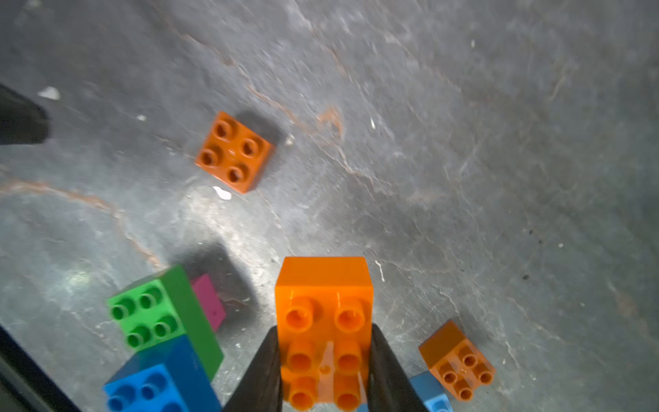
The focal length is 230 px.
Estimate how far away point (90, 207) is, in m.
0.15
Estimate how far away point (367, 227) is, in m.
0.15
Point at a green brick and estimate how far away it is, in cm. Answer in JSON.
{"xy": [156, 311], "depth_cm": 12.4}
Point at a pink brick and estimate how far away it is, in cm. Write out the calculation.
Position in the image: (202, 285)
Edges: (198, 278), (220, 323)
Apparent size = √((220 − 198)² + (323 − 278)²) = 50 px
True size ≈ 3.3 cm
Depth = focal length × true size / apparent size = 230 × 3.3 / 50 = 15.2 cm
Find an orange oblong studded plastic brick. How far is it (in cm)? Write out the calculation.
Position in the image: (458, 365)
Edges: (438, 379), (475, 346)
Apparent size = √((475 − 438)² + (379 − 346)²) = 50 px
True size ≈ 3.1 cm
Depth = focal length × true size / apparent size = 230 × 3.1 / 50 = 14.3 cm
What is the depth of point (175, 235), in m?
0.15
